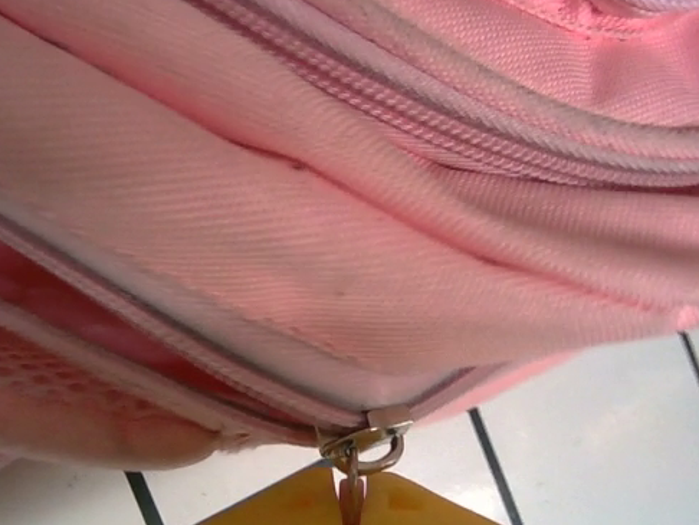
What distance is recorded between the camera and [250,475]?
0.152m

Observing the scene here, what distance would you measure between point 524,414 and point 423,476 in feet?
0.138

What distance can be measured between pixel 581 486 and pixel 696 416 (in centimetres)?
6.2

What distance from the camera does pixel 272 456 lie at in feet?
0.509

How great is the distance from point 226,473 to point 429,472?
62 millimetres

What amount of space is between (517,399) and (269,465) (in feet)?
0.281

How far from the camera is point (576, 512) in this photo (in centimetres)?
18.9

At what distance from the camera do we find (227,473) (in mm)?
150

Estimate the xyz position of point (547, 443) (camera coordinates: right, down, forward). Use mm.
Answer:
(67, 61, 189)

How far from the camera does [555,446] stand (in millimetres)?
190

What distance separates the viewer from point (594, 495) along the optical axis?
0.193 metres

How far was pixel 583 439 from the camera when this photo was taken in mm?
195

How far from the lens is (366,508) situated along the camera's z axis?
0.248ft

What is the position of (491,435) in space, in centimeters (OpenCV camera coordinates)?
(4.6, 5.6, 18.2)

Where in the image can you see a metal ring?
(370,443)
